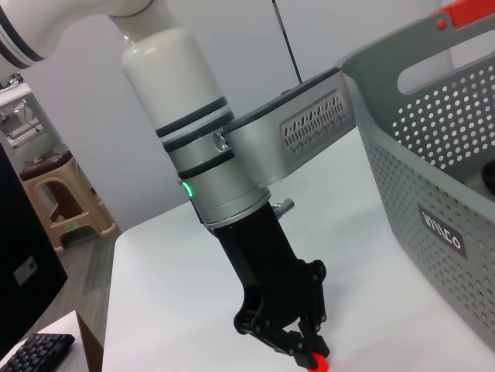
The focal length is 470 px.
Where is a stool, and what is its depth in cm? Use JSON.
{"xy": [54, 170], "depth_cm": 242.2}
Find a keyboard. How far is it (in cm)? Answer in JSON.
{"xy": [42, 353], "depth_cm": 87.6}
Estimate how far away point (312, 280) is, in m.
0.375
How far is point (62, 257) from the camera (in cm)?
245.1
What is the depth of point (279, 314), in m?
0.358
